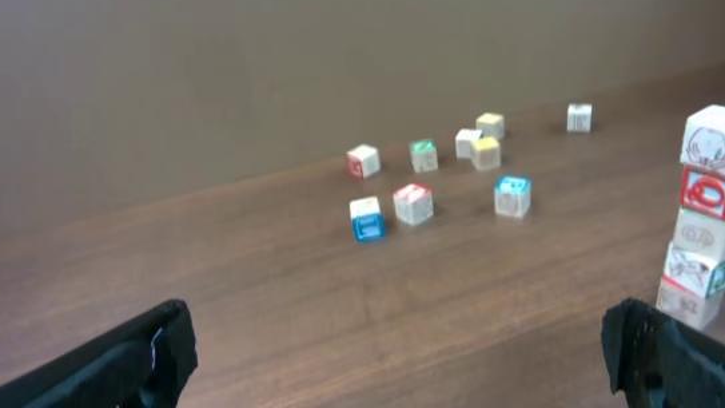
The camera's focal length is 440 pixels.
Figure out the distance from the fingertips to the red drawing at x=706, y=149. Use centimeters.
=> Something like 23.7 cm.
Lateral offset, tool tip to the red-lettered cube at x=718, y=195, in centimeters?
=> Approximately 18.4 cm right.
How far ahead of your fingertips is the white cube at x=724, y=129, counting only the way the gripper faces, in centimeters?
=> Approx. 15.3 cm.
Determine whether the white cube at x=724, y=129 is positioned to the right of the gripper in the frame. Answer yes or no.
=> Yes
